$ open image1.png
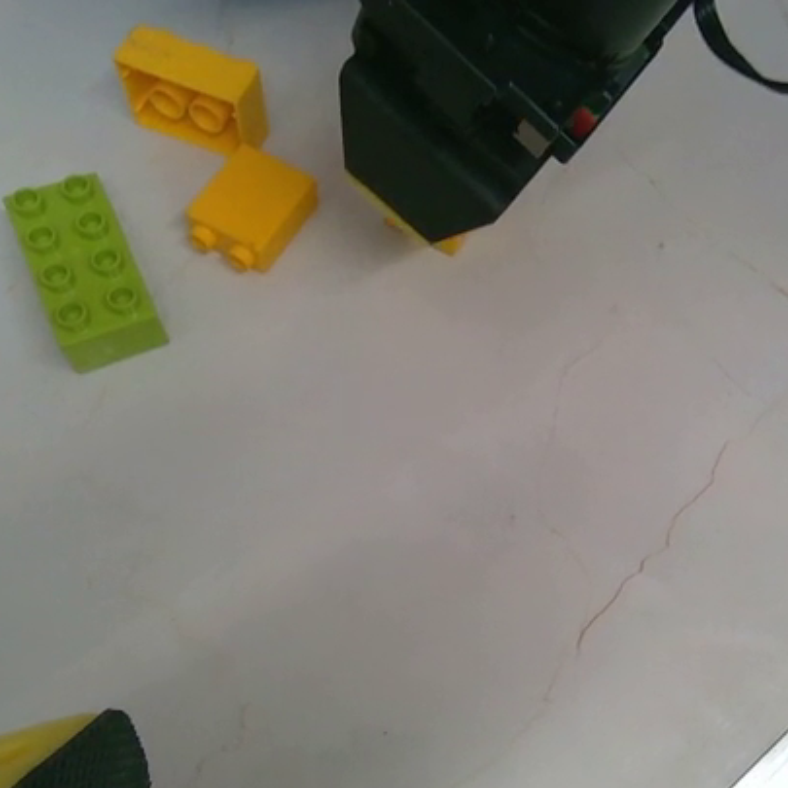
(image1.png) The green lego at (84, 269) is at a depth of 0.251 metres.
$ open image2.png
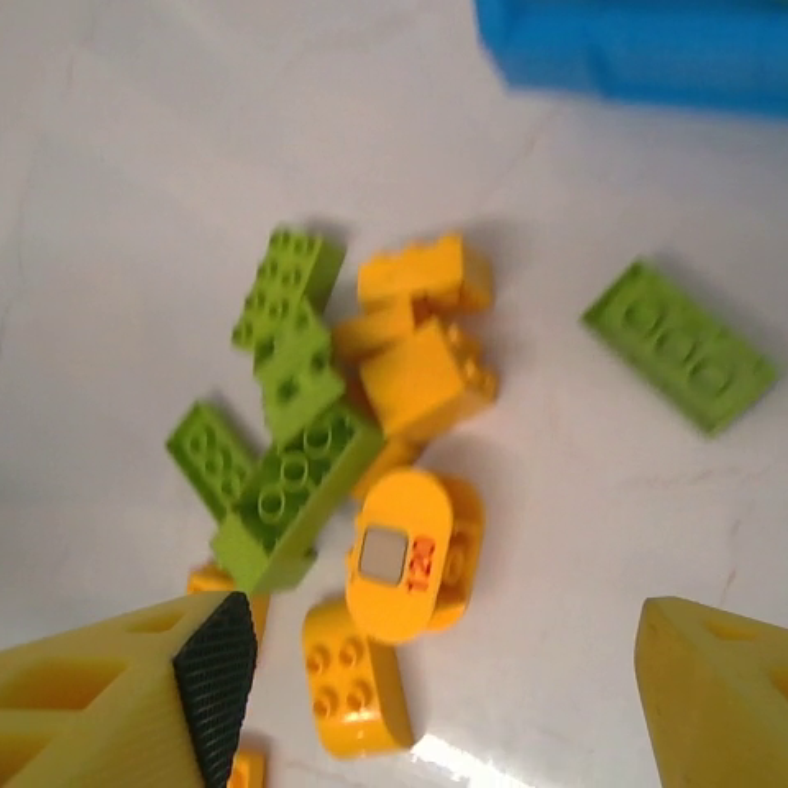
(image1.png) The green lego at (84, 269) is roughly 0.031 metres across.
